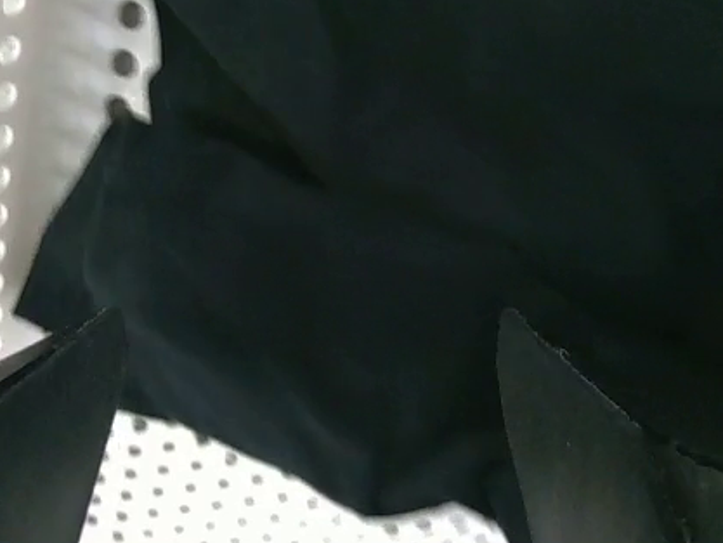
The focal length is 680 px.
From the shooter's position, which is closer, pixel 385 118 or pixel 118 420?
pixel 385 118

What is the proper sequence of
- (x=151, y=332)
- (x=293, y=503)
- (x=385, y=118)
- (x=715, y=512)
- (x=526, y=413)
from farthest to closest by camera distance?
1. (x=293, y=503)
2. (x=151, y=332)
3. (x=385, y=118)
4. (x=526, y=413)
5. (x=715, y=512)

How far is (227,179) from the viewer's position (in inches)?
6.12

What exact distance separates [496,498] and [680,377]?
0.205 feet

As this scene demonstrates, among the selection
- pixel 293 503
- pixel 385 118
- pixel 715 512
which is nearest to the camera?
pixel 715 512

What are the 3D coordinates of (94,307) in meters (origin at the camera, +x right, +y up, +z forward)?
(-0.069, -0.009, 0.173)

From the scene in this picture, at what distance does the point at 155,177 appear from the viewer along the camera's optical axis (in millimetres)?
156

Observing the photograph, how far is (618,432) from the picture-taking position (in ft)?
0.278

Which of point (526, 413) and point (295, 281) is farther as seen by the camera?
point (295, 281)

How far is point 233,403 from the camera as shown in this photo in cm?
18.4

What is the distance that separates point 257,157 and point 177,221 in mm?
24

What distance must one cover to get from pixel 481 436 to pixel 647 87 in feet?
0.314

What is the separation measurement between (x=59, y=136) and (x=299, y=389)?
8.7 centimetres

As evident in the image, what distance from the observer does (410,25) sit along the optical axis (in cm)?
13.7

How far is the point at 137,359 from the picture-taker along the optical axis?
18.2cm

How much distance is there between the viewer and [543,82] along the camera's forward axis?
141mm

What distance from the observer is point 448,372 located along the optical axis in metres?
0.171

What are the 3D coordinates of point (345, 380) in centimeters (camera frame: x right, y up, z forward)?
(-0.4, -2.7, 17.3)

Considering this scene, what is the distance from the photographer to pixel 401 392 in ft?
0.570

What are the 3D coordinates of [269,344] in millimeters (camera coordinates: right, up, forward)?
(-23, -18, 170)

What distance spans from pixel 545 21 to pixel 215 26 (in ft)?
0.222

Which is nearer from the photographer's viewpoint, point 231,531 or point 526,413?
point 526,413

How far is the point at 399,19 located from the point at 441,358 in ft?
0.262
